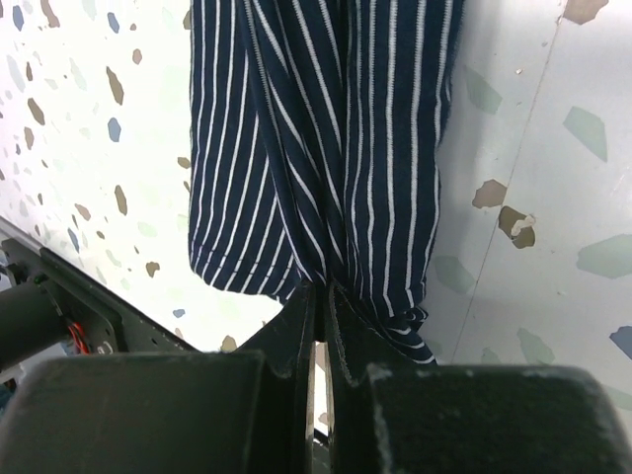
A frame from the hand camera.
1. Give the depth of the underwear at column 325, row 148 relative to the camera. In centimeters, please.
12.7 cm
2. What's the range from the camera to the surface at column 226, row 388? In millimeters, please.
32 mm
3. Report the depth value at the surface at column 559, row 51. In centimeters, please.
9.4 cm
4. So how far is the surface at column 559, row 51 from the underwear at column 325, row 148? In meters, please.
0.068 m
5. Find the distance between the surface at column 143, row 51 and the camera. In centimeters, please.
18.1 cm
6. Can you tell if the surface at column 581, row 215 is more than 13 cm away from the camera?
no
